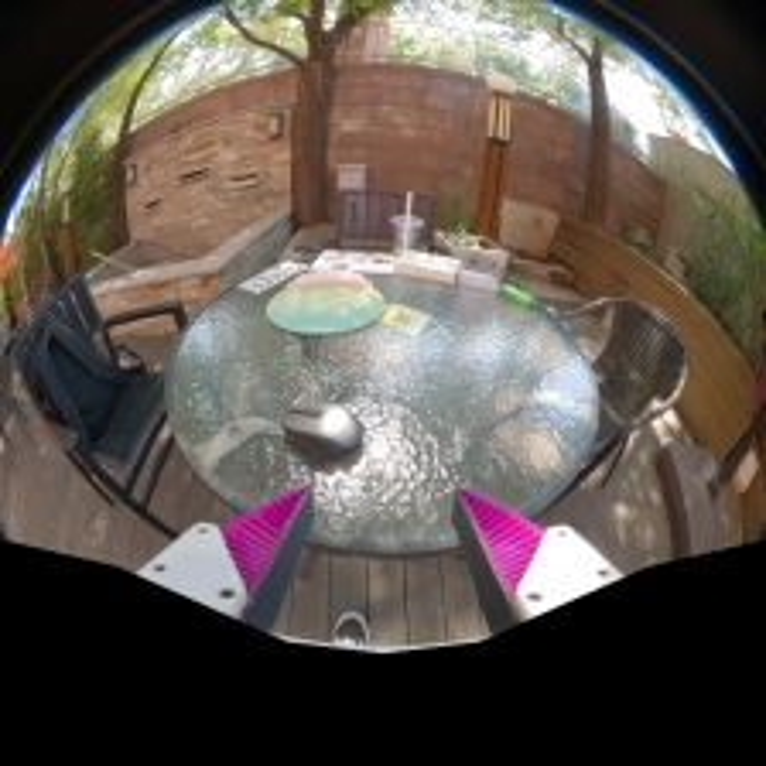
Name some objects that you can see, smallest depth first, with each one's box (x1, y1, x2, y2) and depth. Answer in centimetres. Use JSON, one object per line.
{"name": "gray computer mouse", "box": [280, 400, 362, 468], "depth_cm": 29.9}
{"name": "yellow card", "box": [380, 304, 431, 335], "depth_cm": 53.6}
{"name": "green marker", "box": [499, 284, 537, 308], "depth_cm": 64.3}
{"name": "white box", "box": [393, 250, 462, 284], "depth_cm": 69.1}
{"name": "clear plastic cup", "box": [390, 215, 424, 256], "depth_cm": 74.2}
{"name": "black outdoor chair", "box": [304, 188, 441, 260], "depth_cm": 130.4}
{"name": "white box", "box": [335, 164, 366, 188], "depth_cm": 273.7}

